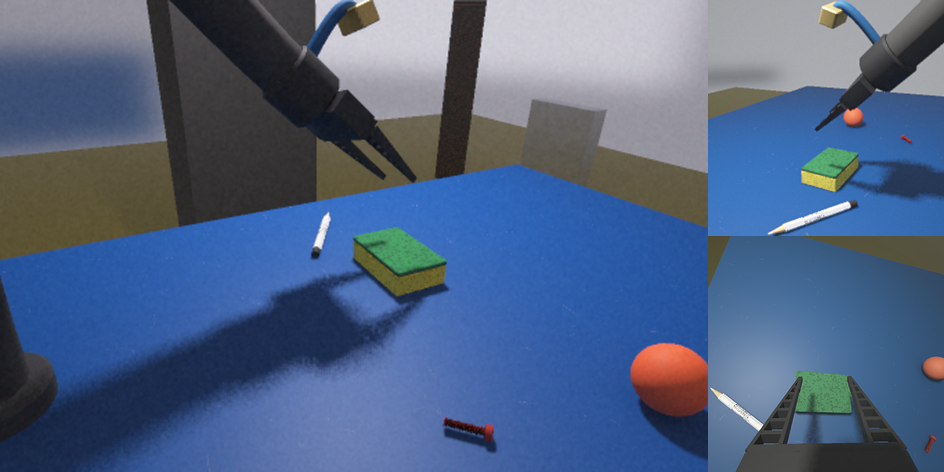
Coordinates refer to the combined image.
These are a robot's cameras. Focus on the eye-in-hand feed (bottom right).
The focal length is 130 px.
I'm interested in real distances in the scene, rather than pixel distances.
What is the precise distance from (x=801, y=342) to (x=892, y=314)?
0.994 feet

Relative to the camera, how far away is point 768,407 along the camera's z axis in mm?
236

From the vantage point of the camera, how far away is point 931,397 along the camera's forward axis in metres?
0.332

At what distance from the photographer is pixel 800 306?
0.337 meters

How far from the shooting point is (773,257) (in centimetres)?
37.8

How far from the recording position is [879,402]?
0.960 ft

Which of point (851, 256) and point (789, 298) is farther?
point (851, 256)

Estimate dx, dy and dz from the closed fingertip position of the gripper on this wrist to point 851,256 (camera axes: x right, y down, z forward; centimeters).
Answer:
(9.4, -38.3, 31.1)

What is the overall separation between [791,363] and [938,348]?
17.23 inches

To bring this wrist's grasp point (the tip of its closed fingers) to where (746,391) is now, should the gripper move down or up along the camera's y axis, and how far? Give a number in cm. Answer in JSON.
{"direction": "down", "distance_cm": 3.8}

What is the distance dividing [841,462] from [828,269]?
1.567 feet

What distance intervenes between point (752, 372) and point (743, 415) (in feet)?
0.247

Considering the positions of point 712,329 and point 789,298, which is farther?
point 789,298

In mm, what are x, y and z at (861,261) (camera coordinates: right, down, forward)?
(127, -339, 479)

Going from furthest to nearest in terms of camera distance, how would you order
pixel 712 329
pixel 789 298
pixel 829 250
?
1. pixel 829 250
2. pixel 789 298
3. pixel 712 329

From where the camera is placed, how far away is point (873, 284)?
1.460 ft

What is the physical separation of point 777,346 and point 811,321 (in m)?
0.107

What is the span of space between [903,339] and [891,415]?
0.216m

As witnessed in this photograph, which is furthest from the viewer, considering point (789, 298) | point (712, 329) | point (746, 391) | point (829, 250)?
point (829, 250)

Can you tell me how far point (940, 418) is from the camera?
31.7 centimetres

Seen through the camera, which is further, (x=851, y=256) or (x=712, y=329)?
(x=851, y=256)

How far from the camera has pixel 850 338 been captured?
1.108ft

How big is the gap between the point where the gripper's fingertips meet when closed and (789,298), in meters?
0.265

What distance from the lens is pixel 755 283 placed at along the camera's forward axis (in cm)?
33.1

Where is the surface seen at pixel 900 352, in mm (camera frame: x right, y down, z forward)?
(204, -3, 362)

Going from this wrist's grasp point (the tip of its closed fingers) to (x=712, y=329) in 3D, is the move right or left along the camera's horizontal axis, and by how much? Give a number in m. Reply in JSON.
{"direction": "left", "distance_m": 0.229}

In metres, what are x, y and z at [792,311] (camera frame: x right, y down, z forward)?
(-0.084, -0.106, 0.326)
